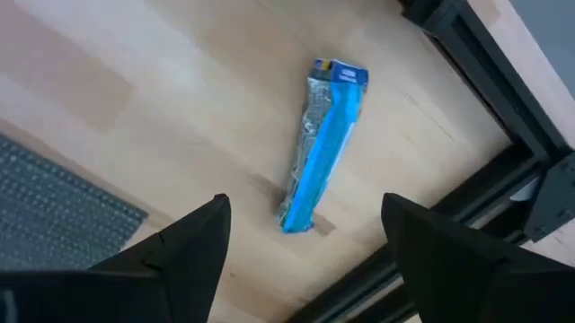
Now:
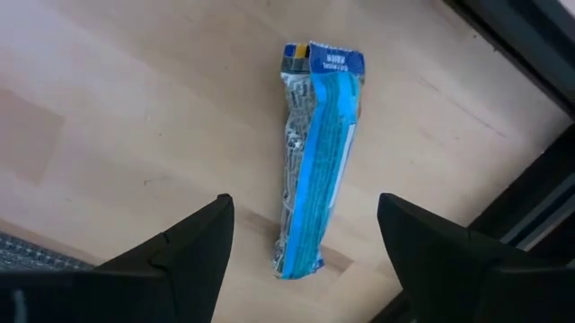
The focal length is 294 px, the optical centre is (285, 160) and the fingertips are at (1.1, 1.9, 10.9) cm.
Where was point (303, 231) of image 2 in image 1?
[305, 196]
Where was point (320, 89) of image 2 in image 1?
[335, 94]
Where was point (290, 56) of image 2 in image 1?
[317, 67]
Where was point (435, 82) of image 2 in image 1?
[415, 98]
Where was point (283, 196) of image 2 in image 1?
[292, 168]
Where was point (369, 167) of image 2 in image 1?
[360, 155]
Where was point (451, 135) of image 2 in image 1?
[422, 139]
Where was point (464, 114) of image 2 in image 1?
[434, 125]
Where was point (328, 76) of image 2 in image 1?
[342, 85]
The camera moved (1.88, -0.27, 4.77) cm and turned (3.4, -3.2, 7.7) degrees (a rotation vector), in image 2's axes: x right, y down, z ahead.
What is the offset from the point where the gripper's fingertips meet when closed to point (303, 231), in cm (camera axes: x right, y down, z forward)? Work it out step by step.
Match in image 1: (305, 196)
Lens distortion: small
Without the rotation = (305, 196) rotated by (-3.4, 3.2, -7.7) degrees = (328, 210)
Parallax in x = 328 - 303 = 25 px
Pixels from centre = 328 - 285 = 43 px
Depth = (focal length * move right - pixels from centre * move ahead) / parallax = (294 * 1.88 - 43 * 4.77) / 25 = (552.72 - 205.11) / 25 = 347.61 / 25 = 13.9 cm
Right of the camera = (x - centre x) * depth / focal length = (303 - 285) * 13.9 / 294 = 0.9 cm
Down from the camera = (y - centre y) * depth / focal length = (231 - 160) * 13.9 / 294 = 3.4 cm
From the fingertips = (right, down, depth) - fingertips = (0.9, 3.4, 13.9) - (1.1, 1.9, 10.9) = (-0.2, 1.5, 3.0) cm
Between the fingers? no
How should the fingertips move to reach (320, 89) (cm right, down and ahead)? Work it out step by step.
Match in image 1: (335, 94)
Lens distortion: small
Without the rotation = (335, 94) rotated by (-3.4, 3.2, -7.7) degrees = (343, 104)
Parallax in x = 343 - 320 = 23 px
Pixels from centre = 343 - 285 = 58 px
Depth = (focal length * move right - pixels from centre * move ahead) / parallax = (294 * 1.88 - 58 * 4.77) / 23 = (552.72 - 276.66) / 23 = 276.06 / 23 = 12.0 cm
Right of the camera = (x - centre x) * depth / focal length = (320 - 285) * 12.0 / 294 = 1.4 cm
Down from the camera = (y - centre y) * depth / focal length = (89 - 160) * 12.0 / 294 = -2.9 cm
From the fingertips = (right, down, depth) - fingertips = (1.4, -2.9, 12.0) - (1.1, 1.9, 10.9) = (0.3, -4.8, 1.1) cm
Between the fingers? no
